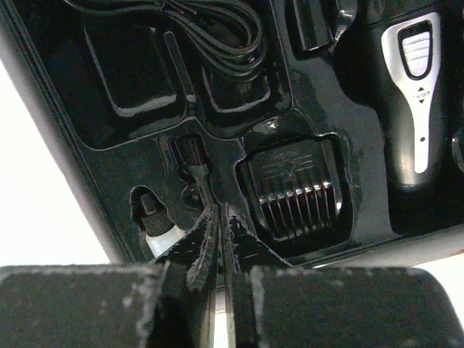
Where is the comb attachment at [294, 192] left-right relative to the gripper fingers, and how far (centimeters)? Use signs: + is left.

-3.9

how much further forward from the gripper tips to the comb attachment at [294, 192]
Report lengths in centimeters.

1.6

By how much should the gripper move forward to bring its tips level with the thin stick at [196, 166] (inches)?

0.7

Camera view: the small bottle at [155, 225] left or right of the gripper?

left

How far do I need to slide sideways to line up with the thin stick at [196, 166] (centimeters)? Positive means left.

+1.1

